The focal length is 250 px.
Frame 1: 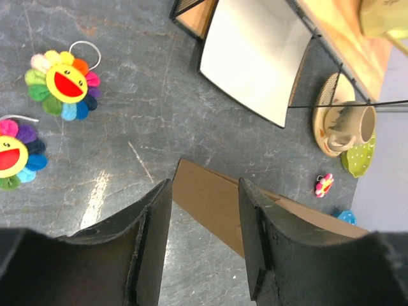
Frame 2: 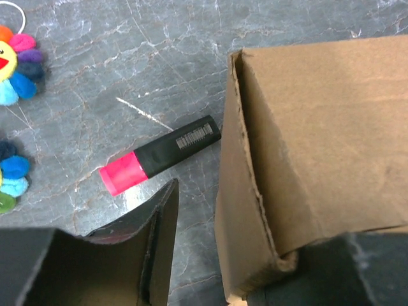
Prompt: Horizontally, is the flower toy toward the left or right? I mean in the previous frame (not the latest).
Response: right

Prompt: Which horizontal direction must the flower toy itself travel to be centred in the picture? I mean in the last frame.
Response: right

